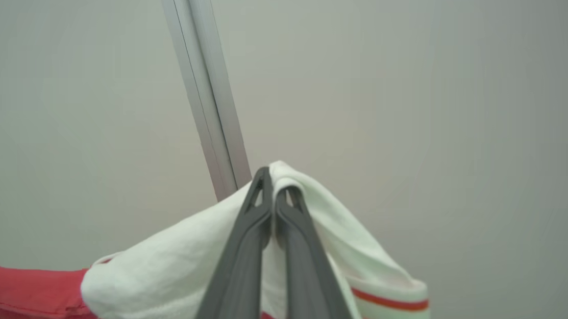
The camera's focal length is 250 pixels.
[request] Estimate the distance from the camera to pixel column 199, row 24. I need it in inches.
[reply] Roughly 13.8 inches.
[request] Quick one: depth of pixel column 70, row 146? I need it in inches.
[reply] 17.3 inches or so.
[request] Checking: how far is pixel column 410, row 112 from my camera right now? I need it in inches.
[reply] It's about 14.2 inches away.
[request] What's the camera depth reading for pixel column 352, row 75? I need it in inches.
[reply] The depth is 14.1 inches.
